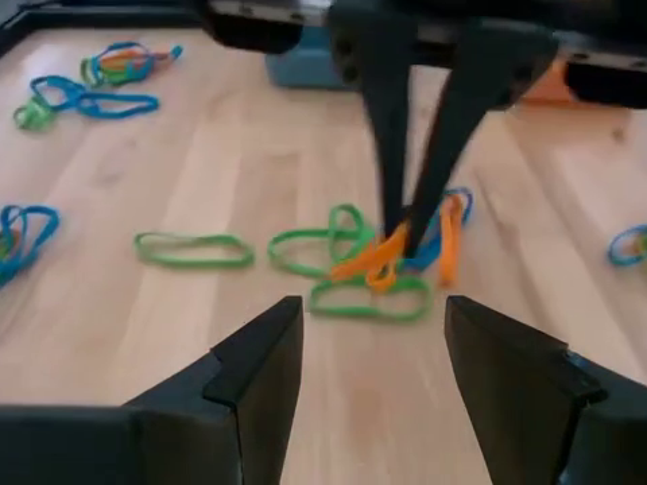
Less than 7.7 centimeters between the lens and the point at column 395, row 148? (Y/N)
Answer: N
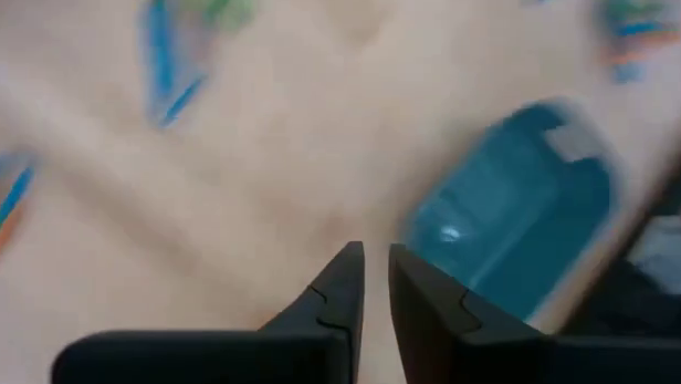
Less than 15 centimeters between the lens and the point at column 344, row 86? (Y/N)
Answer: N
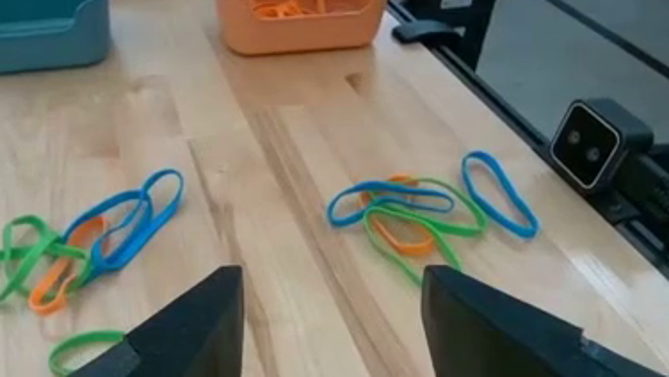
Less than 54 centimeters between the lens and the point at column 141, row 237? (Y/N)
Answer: Y
